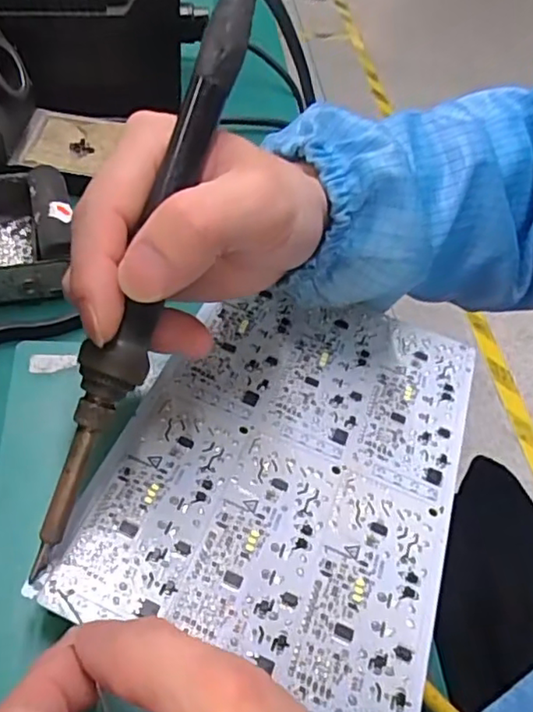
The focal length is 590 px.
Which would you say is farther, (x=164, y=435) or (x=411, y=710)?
(x=164, y=435)

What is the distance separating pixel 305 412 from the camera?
0.271 metres

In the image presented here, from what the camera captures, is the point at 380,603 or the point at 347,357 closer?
the point at 380,603

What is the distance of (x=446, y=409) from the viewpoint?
29.3 cm

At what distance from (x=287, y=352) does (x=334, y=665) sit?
142 mm

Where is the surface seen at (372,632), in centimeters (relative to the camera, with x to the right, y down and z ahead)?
(3.7, 9.8, 21.1)

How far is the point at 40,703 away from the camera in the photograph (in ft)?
0.455

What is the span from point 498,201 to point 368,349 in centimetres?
9.6

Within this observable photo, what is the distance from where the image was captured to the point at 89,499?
0.705 feet

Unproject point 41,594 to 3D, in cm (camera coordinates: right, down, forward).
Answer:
(-7.7, 8.1, 18.8)

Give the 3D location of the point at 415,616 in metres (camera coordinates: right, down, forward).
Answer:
(0.053, 0.095, 0.219)

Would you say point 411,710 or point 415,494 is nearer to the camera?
point 411,710

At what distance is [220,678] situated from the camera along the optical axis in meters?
0.137

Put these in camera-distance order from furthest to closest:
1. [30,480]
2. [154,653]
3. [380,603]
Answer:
[30,480] → [380,603] → [154,653]

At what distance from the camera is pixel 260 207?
0.611 feet

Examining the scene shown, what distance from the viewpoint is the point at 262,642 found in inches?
7.79

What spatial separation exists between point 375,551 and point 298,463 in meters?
0.046

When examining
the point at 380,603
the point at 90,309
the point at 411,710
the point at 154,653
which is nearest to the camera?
the point at 154,653

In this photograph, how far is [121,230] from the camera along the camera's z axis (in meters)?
0.186

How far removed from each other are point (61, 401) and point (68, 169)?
17.2cm

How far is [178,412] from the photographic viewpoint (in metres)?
0.253

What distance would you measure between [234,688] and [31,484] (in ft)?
0.478

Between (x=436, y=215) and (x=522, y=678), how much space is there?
27.6 cm
